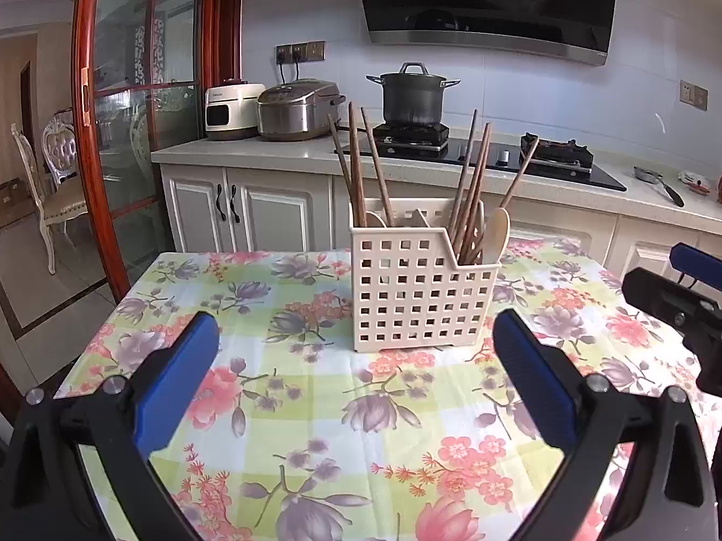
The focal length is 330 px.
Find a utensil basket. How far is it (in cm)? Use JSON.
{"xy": [412, 293], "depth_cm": 31.0}
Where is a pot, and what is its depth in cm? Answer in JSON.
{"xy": [412, 96], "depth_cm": 92.1}
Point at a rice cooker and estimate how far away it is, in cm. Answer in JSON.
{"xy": [229, 105], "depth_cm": 116.8}
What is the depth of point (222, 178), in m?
1.019
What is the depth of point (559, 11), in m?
0.786
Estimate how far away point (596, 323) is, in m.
0.353
